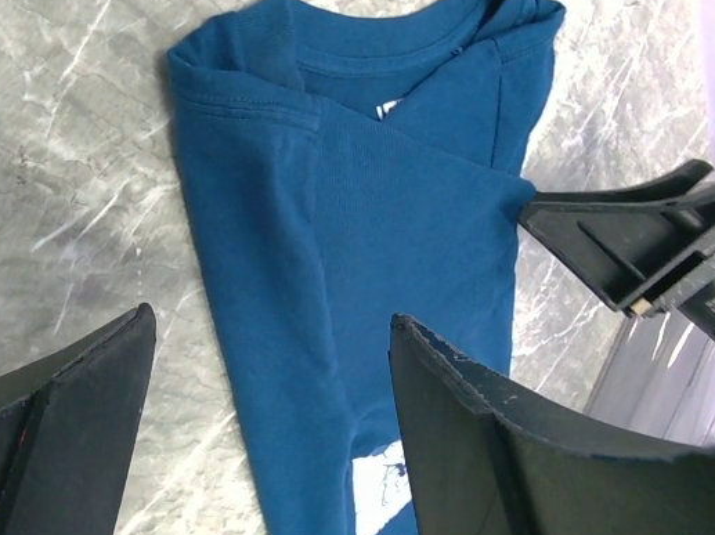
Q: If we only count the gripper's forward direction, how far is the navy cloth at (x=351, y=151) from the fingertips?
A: 12.0 cm
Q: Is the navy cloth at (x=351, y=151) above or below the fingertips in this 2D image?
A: above
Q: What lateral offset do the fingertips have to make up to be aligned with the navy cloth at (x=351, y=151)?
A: right by 3.2 cm
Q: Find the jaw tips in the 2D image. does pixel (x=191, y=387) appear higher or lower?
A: lower
